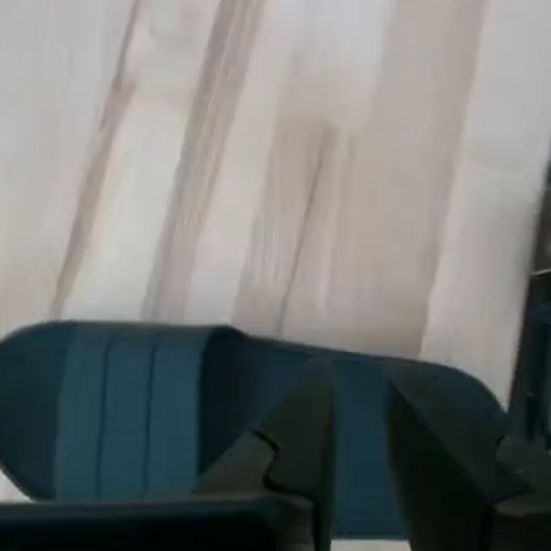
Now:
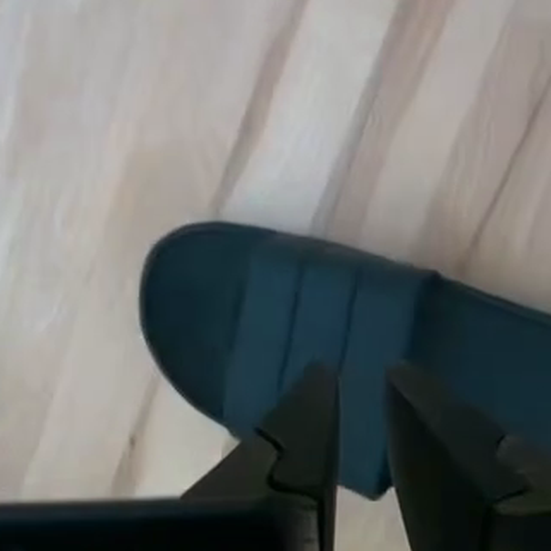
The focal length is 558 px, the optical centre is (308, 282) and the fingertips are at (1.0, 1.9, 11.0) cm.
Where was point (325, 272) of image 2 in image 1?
[129, 343]
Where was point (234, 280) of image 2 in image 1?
[57, 369]
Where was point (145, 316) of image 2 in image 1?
out of view
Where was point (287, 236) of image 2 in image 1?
[112, 324]
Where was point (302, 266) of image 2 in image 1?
[110, 342]
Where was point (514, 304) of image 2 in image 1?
[315, 348]
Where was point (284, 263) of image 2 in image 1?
[95, 343]
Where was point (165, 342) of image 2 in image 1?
[4, 442]
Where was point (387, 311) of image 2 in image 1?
[182, 365]
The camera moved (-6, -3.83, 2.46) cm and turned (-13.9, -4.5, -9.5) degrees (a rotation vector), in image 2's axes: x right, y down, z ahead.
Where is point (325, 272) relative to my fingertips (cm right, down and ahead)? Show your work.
Match in image 1: (129, 343)
Lens distortion: small
Without the rotation = (129, 343) rotated by (13.9, 4.5, 9.5) degrees = (179, 181)
Disparity in x = 179 - 325 = -146 px
Pixels from centre = 179 - 308 = -129 px
Depth = (focal length * move right - pixels from centre * move ahead) / disparity = (558 * (-6) - (-129) * 2.46) / (-146) = (-3348 - (-317.34)) / (-146) = -3030.66 / (-146) = 20.8 cm
Right of the camera = (x - centre x) * depth / focal length = (325 - 308) * 20.8 / 558 = 0.6 cm
Down from the camera = (y - centre y) * depth / focal length = (272 - 282) * 20.8 / 558 = -0.4 cm
Offset = (right, down, depth) - fingertips = (0.6, -0.4, 20.8) - (1.0, 1.9, 11.0) = (-0.4, -2.3, 9.8) cm
Is that point where the fingertips would close? no
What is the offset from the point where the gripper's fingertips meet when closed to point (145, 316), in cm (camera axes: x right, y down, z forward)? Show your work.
Match in image 1: out of view, so can't triangulate
Depth ≈ 24.8 cm
Right of the camera = (x - centre x) * depth / focal length = (145 - 308) * 24.8 / 558 = -7.2 cm
Down from the camera = (y - centre y) * depth / focal length = (316 - 282) * 24.8 / 558 = 1.5 cm
Offset = (right, down, depth) - fingertips = (-7.2, 1.5, 24.8) - (1.0, 1.9, 11.0) = (-8.2, -0.4, 13.8) cm
Is that point where the fingertips would close? no
